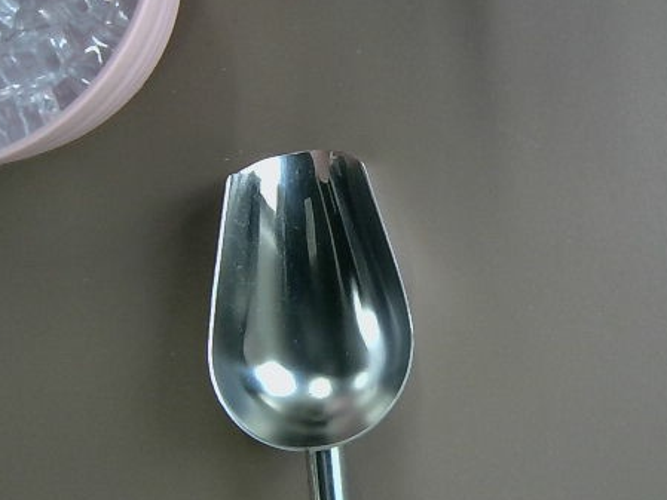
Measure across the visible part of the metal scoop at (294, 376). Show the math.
Real size ≈ 9.2 cm
Opposite edges: (211, 376), (406, 376)
Size in the image = 406 − 211 = 195 px
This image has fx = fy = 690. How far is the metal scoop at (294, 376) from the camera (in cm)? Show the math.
Distance from the camera = focal length × real size ÷ size in the image = 690 × 9.2 ÷ 195 = 32.6 cm
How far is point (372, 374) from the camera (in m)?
0.331
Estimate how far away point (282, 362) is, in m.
0.335
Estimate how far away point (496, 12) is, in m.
0.355
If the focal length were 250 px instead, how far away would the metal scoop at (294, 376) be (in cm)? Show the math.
Distance from the camera = focal length × real size ÷ size in the image = 250 × 9.2 ÷ 195 = 11.8 cm
